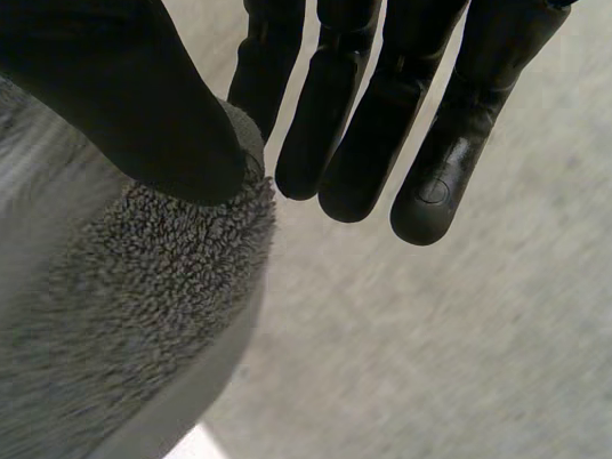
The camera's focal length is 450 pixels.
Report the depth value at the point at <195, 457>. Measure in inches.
25.2 in.
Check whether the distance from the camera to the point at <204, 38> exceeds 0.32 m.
Yes.
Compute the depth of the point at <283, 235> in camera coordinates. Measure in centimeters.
67.4 cm.
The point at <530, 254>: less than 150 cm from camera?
Yes.
